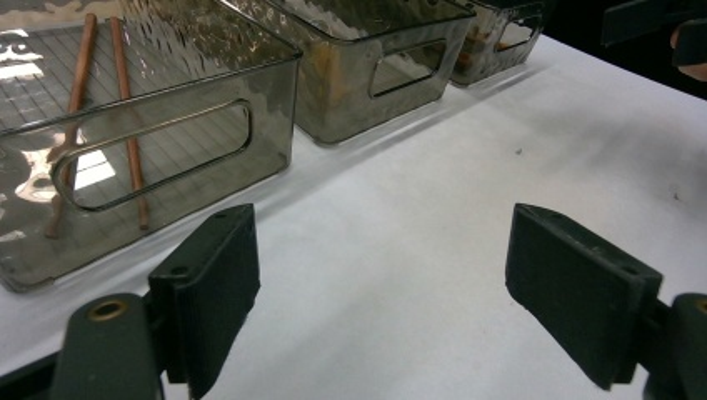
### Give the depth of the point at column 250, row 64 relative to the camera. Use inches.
Its depth is about 8.6 inches.

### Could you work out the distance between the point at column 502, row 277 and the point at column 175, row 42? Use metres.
It's about 0.287 metres.

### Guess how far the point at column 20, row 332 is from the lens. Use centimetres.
Its depth is about 14.2 centimetres.

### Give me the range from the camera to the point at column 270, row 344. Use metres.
Somewhere near 0.156 metres.

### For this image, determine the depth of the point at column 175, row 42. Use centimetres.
27.9 centimetres, roughly.

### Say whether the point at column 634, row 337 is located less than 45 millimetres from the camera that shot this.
No

